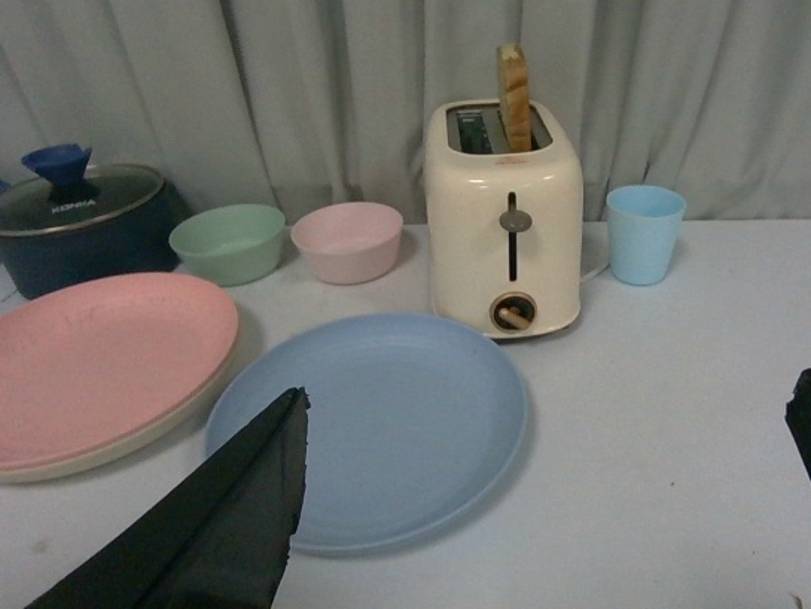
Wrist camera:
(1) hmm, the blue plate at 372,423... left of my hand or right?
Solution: Left
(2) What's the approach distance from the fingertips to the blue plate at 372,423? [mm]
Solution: About 244 millimeters
